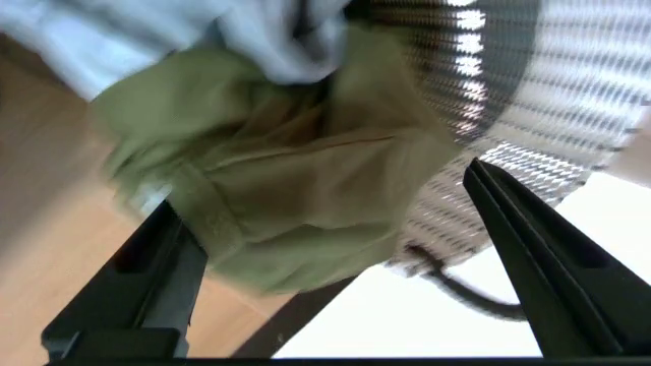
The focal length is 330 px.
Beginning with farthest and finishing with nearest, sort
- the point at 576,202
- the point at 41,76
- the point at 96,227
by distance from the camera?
the point at 576,202, the point at 96,227, the point at 41,76

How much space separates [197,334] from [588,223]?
82.4cm

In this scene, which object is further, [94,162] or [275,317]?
[275,317]

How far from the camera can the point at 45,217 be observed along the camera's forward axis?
47.7 cm

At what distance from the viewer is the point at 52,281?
52.0cm

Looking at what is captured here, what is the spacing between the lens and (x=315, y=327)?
0.749 metres

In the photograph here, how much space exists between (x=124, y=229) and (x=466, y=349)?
2.055ft

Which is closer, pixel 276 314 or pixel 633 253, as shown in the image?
pixel 633 253

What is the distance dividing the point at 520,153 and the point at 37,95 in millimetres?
618

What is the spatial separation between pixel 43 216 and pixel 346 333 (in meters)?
0.581

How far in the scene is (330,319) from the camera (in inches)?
29.42

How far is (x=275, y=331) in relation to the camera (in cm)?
77.0

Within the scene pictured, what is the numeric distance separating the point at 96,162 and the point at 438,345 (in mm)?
654

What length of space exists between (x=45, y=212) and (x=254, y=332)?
0.510 meters

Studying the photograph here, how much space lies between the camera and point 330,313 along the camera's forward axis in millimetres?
755

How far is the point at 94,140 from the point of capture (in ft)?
1.513

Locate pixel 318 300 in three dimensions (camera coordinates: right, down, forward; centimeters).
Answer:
(-0.9, 27.7, 78.2)

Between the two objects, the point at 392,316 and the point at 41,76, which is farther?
the point at 392,316

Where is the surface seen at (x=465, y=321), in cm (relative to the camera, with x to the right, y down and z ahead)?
(27.1, 26.5, 63.1)

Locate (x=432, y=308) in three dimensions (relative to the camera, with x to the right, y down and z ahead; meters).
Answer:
(0.222, 0.255, 0.673)

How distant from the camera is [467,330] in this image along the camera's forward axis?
0.620 m

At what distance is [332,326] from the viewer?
737 mm

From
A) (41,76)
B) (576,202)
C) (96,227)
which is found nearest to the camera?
(41,76)
